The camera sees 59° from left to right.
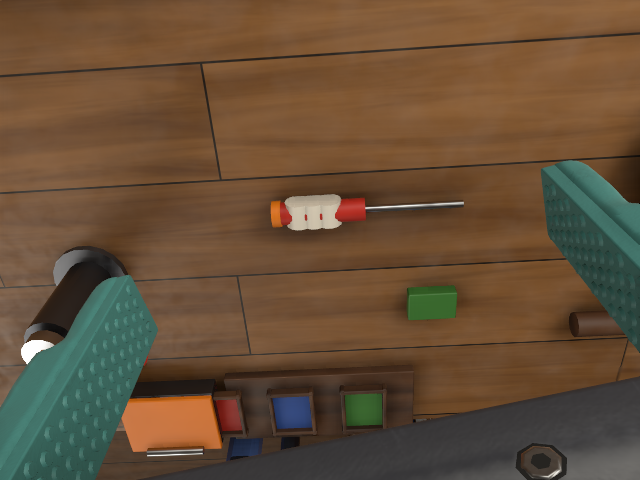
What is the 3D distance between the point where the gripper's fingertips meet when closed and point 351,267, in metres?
0.544

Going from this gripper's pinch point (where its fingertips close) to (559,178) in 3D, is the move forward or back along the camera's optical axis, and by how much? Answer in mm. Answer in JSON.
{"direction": "back", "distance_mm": 20}

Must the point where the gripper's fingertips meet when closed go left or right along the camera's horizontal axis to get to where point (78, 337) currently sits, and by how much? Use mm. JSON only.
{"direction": "left", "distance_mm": 60}

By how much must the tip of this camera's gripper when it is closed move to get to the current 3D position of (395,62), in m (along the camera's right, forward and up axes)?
(0.072, 0.416, 0.182)

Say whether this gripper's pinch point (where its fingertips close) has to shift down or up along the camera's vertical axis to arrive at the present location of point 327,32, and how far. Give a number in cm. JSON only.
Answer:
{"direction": "up", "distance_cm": 20.7}

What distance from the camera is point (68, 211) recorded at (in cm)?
65.8

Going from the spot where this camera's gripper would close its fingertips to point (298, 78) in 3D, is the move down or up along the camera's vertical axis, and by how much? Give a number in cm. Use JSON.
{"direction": "up", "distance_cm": 16.9}

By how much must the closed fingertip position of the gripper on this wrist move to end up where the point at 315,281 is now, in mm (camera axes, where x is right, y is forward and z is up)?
(-10, 553, -48)

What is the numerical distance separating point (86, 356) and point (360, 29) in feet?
1.621

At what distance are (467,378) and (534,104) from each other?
0.389m

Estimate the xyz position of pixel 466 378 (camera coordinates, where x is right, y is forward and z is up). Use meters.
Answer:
(0.204, 0.787, -0.193)

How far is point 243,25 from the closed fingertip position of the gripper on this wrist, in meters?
0.459

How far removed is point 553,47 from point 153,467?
1.976m

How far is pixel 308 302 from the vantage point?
28.43 inches

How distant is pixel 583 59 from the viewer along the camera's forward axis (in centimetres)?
56.5

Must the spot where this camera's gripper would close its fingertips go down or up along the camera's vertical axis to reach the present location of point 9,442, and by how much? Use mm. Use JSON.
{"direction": "down", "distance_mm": 33}

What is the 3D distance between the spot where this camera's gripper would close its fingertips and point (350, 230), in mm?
516

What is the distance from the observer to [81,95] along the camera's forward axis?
1.928ft

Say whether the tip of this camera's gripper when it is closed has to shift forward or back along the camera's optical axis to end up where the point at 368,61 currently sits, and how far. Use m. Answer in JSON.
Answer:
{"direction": "forward", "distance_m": 0.415}

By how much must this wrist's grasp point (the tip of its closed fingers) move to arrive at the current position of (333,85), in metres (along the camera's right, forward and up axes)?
(0.010, 0.428, 0.163)
